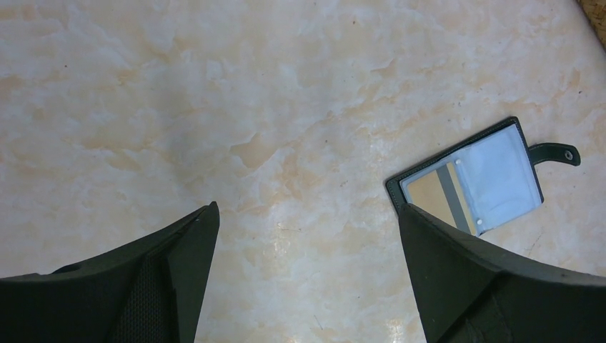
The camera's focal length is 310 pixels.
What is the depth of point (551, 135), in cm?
33.4
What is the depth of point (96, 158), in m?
0.264
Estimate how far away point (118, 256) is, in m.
0.085
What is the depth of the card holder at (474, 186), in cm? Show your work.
Real span ≈ 9.9 cm
Edge pixels: (466, 140), (507, 220)
Apparent span = √((507 - 466)² + (220 - 140)²) = 90 px
Depth = focal length × real span / apparent span = 310 × 9.9 / 90 = 34.1 cm
